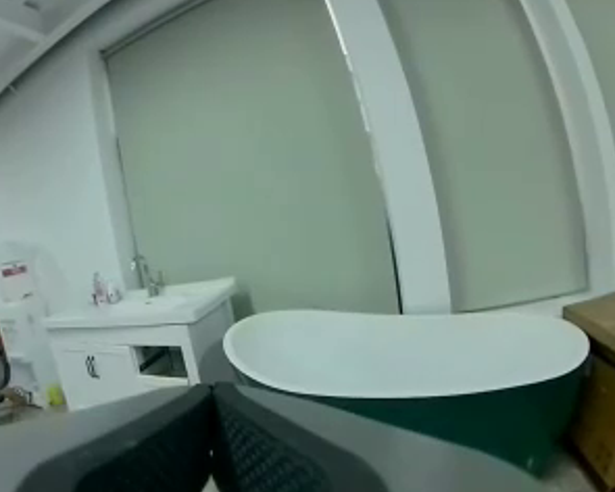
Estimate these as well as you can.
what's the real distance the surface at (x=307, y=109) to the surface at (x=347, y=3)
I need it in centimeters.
roughly 58.5 cm

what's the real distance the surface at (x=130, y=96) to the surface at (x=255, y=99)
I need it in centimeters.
roughly 90.2 cm

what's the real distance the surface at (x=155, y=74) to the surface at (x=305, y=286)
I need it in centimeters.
roughly 162.7 cm

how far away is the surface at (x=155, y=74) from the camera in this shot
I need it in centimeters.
roughly 169.2 cm

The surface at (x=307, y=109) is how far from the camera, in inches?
roughly 63.1 in

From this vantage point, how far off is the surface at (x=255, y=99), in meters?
roughly 1.634 m

